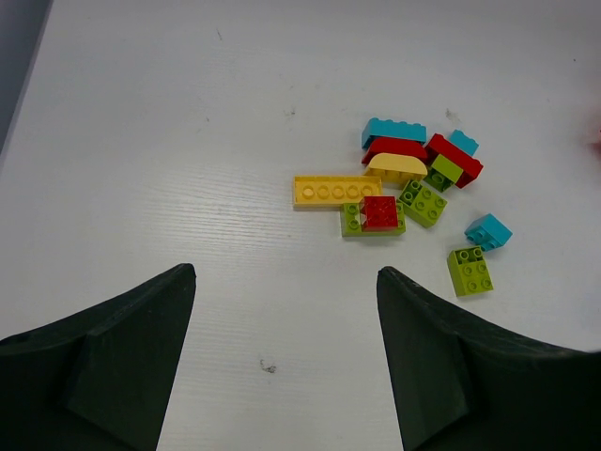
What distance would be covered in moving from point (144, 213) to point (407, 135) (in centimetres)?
28.3

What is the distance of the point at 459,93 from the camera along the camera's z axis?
1.470 feet

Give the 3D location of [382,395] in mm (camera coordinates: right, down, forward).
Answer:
(82, 155, 346)

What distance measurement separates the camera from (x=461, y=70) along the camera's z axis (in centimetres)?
45.8

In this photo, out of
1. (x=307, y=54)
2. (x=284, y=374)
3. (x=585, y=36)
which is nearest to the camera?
(x=284, y=374)

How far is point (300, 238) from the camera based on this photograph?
1.238 feet

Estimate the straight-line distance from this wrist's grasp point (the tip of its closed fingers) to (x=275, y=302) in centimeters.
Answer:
21.5

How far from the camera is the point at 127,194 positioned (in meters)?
0.37

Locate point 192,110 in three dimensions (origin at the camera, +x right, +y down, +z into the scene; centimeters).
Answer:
(-11.5, -13.3, 40.1)

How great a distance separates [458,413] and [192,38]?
467 mm

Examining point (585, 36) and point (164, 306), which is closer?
point (164, 306)

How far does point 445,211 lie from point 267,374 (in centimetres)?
25.4

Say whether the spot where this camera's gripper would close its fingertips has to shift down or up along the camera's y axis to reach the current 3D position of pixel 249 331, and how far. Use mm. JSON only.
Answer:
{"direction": "down", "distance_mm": 78}

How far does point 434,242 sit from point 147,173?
310 millimetres

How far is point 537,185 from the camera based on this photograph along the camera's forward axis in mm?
426

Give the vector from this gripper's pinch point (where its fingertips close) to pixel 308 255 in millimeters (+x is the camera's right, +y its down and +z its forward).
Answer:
(18, 7, 224)

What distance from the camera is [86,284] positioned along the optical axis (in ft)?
1.12

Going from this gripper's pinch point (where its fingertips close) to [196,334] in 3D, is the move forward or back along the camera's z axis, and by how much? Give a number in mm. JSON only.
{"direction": "forward", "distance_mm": 193}

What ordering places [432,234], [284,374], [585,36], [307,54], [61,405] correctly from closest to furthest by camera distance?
[61,405], [284,374], [432,234], [307,54], [585,36]

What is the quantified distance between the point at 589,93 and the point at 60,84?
2.102 ft

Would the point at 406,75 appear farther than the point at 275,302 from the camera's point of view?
Yes

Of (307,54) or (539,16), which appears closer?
(307,54)

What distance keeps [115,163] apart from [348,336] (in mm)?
295

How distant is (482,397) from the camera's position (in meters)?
0.06

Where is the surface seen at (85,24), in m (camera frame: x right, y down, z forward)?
(-0.241, -0.237, 0.415)

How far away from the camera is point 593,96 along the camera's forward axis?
471 mm

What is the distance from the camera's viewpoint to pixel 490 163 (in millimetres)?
427
